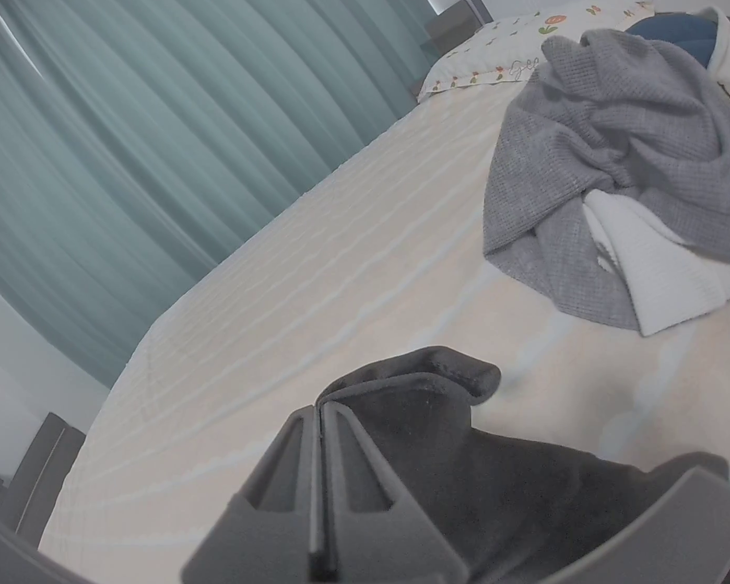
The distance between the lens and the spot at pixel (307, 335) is 0.328 m.
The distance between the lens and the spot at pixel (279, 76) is 0.917 m.
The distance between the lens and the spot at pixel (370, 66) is 1.014 m.
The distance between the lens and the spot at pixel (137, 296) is 1.253 m.
